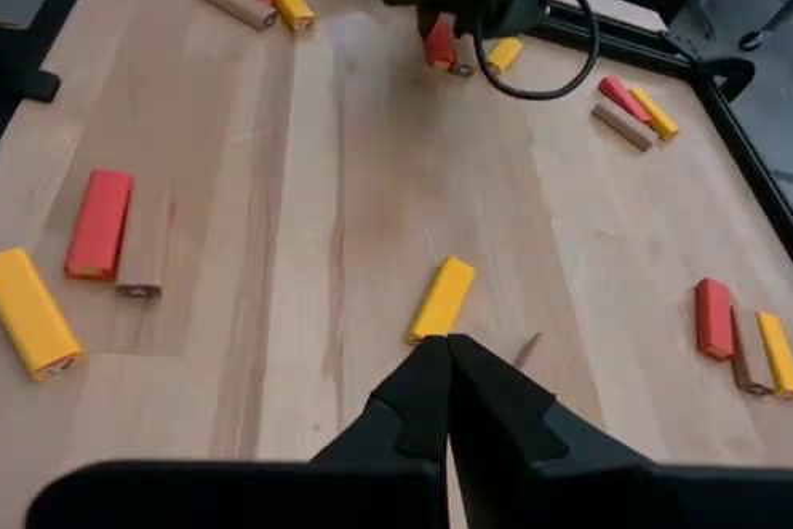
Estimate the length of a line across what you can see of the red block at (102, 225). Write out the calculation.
True span ≈ 2.6 cm
Opposite edges: (77, 220), (122, 229)
Span in the image = √((122 - 77)² + (229 - 220)²) = 46 px
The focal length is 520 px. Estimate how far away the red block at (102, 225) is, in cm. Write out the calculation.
Depth = focal length × true span / span in the image = 520 × 2.6 / 46 = 29.4 cm
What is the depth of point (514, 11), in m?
0.41
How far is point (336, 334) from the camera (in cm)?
33.1
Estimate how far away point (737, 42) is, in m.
3.12
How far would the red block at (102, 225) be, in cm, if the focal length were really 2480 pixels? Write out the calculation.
Depth = focal length × true span / span in the image = 2480 × 2.6 / 46 = 140.2 cm
